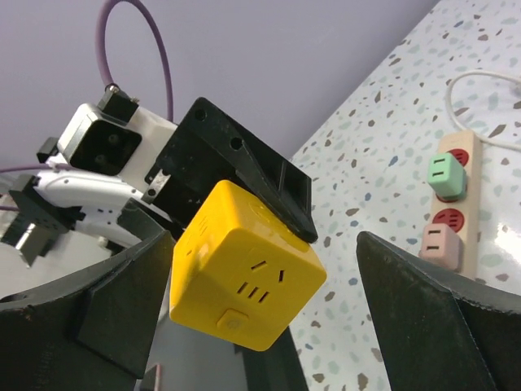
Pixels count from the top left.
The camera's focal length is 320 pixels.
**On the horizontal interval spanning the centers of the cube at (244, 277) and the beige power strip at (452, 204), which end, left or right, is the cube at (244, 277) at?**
Left.

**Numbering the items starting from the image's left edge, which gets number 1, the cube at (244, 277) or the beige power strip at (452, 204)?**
The cube.

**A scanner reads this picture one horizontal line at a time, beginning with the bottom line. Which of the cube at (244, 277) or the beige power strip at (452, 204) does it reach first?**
The cube.

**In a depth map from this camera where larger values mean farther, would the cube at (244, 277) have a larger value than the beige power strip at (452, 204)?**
No.

